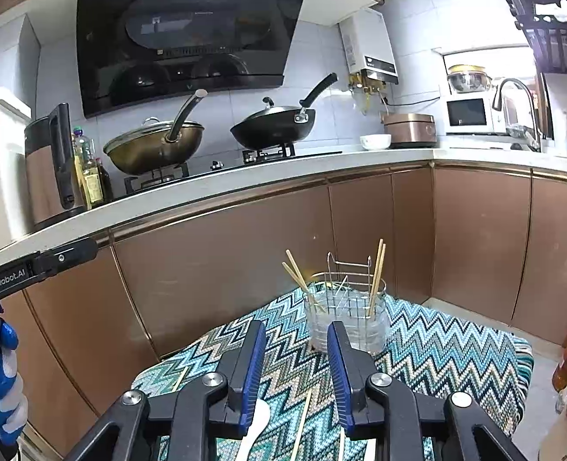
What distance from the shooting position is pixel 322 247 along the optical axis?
0.767 meters

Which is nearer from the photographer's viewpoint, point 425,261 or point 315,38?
point 425,261

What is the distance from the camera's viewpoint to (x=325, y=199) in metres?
0.747

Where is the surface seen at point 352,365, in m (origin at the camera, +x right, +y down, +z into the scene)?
(0.024, 0.046, 0.083)

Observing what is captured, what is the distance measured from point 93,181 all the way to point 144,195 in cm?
36.1

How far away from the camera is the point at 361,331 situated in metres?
0.408

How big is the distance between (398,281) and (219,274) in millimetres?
735

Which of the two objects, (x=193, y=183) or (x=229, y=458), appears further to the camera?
(x=193, y=183)

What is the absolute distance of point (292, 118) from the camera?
840 mm

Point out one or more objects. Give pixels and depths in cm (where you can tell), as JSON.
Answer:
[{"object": "wire rack", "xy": [347, 316]}, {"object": "zigzag-patterned cloth", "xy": [434, 355], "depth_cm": 38.3}, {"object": "spoon", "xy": [253, 438], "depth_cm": 28.8}]

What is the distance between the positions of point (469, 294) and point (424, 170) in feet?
1.952

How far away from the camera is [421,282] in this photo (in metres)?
1.106

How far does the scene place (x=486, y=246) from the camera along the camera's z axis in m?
0.872

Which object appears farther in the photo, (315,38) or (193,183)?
(315,38)

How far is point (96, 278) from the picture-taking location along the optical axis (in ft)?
1.535

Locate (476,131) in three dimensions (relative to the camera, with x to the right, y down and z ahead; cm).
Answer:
(108.7, -60.6, 118.0)

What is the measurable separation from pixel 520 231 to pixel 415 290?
0.546 m

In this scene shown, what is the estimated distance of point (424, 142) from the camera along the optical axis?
1.351 metres
